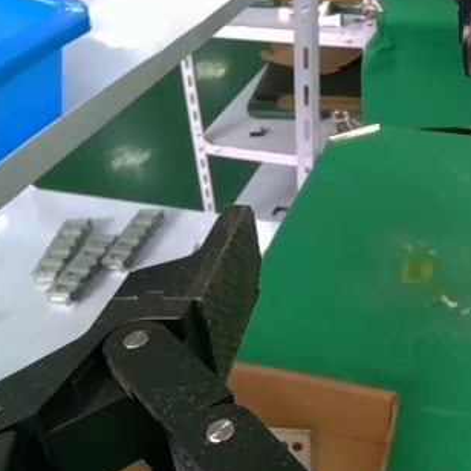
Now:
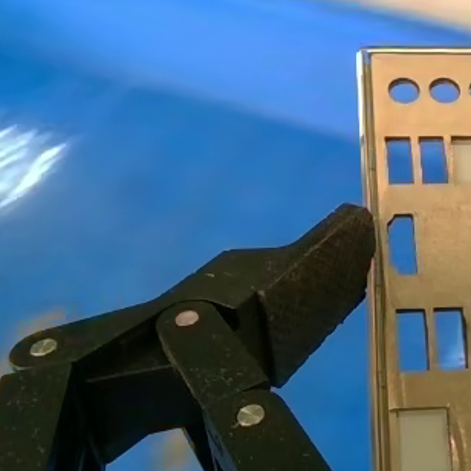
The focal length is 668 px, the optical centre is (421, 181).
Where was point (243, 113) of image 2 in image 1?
out of view
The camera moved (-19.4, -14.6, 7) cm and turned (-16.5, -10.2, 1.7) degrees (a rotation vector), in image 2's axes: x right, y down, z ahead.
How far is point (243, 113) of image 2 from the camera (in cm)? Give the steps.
Same point in image 1: out of view, so can't triangulate
Depth by eye ≈ 32.8 cm
